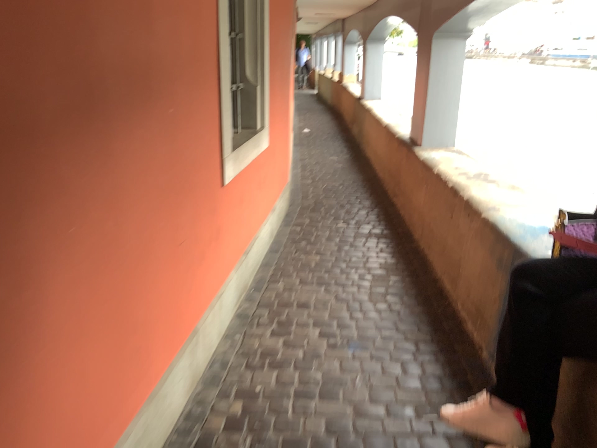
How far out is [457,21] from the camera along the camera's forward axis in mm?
3479

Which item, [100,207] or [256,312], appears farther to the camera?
[256,312]

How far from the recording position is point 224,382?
2141mm

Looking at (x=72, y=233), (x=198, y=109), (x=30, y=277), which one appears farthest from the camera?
(x=198, y=109)

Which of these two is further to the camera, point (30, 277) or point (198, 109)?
point (198, 109)

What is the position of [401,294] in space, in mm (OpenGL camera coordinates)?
(642, -416, -2979)

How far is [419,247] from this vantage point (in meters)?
3.50

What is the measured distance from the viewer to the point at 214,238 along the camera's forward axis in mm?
2344

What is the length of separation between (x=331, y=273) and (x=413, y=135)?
1486 millimetres

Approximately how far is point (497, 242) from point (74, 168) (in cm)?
175

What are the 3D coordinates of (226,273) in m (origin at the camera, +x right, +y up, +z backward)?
(-0.35, -0.25, -2.59)

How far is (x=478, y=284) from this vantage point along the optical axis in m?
2.35

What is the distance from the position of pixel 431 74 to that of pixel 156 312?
2.97 metres

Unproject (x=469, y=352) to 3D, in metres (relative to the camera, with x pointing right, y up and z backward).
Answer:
(0.83, -0.61, -2.37)

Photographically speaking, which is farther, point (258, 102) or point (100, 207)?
point (258, 102)

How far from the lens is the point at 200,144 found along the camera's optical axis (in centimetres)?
204

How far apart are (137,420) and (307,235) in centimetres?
241

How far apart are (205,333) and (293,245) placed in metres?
1.53

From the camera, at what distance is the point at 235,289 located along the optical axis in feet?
9.08

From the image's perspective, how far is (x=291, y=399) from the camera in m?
2.05

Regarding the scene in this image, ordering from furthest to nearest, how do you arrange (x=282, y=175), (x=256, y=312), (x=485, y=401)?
(x=282, y=175) → (x=256, y=312) → (x=485, y=401)

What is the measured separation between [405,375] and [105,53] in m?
1.77

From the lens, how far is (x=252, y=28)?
295 centimetres
